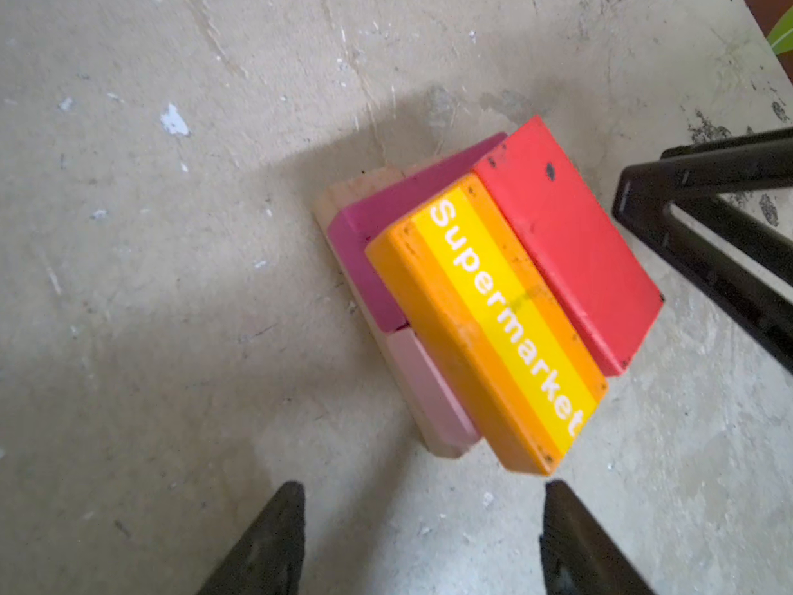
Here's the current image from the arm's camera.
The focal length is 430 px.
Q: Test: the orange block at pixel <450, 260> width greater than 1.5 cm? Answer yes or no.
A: Yes
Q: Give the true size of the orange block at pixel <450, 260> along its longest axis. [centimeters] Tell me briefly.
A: It's about 5.7 cm long.
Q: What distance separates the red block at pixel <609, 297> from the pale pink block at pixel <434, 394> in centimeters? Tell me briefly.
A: About 5.0 cm apart.
